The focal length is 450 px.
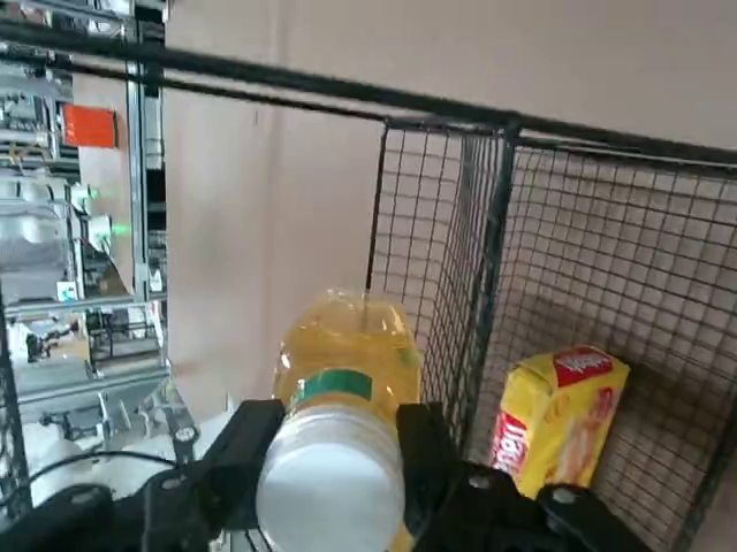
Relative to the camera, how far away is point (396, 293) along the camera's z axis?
51.9 cm

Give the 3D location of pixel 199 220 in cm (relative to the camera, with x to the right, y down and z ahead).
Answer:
(-43.6, -15.4, 112.5)

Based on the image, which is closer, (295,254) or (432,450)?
(432,450)

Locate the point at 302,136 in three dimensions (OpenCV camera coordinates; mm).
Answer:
(-106, -219, 674)

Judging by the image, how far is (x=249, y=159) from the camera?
0.838 m

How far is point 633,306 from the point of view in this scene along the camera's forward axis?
315mm

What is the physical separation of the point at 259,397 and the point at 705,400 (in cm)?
77.3

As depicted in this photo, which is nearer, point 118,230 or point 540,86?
point 540,86

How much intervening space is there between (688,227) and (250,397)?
850mm

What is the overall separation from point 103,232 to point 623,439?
2.612 m

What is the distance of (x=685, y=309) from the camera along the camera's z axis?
0.954ft

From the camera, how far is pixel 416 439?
11.9 cm

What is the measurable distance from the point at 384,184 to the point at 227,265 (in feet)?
1.892

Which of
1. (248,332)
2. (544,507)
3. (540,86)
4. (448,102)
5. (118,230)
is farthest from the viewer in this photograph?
(118,230)

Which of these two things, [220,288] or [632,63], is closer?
[632,63]

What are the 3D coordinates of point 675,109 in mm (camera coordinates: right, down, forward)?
(197, -111, 287)

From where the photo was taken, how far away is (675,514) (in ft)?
1.001

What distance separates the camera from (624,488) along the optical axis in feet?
1.085

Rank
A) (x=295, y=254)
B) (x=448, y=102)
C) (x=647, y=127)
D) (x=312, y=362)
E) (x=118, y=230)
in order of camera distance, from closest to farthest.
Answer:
(x=448, y=102), (x=312, y=362), (x=647, y=127), (x=295, y=254), (x=118, y=230)

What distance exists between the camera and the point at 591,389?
290mm

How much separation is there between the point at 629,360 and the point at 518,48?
266 millimetres

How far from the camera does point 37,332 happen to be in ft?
14.188

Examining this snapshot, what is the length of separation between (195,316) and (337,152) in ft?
2.678
